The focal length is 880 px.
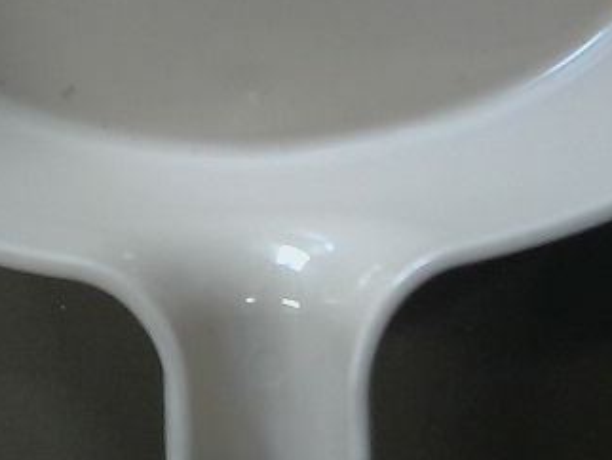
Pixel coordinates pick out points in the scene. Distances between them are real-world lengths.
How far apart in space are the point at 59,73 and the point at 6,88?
0.038ft

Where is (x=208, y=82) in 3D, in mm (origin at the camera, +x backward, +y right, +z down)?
(-179, -20, -30)

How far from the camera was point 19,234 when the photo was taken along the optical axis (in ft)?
0.459

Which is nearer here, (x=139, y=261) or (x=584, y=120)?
(x=139, y=261)

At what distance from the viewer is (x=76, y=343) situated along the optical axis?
0.195m

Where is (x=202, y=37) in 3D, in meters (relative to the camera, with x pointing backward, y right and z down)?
(-0.177, -0.021, -0.039)

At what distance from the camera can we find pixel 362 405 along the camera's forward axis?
13.5 centimetres

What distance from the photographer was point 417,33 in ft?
0.592

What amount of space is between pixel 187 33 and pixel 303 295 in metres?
0.066

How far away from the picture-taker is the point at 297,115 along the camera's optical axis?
181mm

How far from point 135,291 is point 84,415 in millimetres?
75

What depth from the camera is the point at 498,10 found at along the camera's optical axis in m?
0.181

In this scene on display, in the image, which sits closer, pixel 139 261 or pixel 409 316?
pixel 139 261

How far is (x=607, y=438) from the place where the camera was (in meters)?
0.205

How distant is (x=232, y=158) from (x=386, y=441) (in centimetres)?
7.2

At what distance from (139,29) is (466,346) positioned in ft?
0.321

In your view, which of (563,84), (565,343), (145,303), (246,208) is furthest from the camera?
(565,343)

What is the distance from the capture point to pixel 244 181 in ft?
0.557

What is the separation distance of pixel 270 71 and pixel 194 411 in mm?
77

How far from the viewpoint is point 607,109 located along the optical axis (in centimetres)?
16.7

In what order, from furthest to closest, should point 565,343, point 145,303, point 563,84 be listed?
point 565,343 → point 563,84 → point 145,303

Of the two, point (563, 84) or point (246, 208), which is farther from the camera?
point (563, 84)

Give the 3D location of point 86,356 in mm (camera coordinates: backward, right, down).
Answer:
(-196, -49, 28)
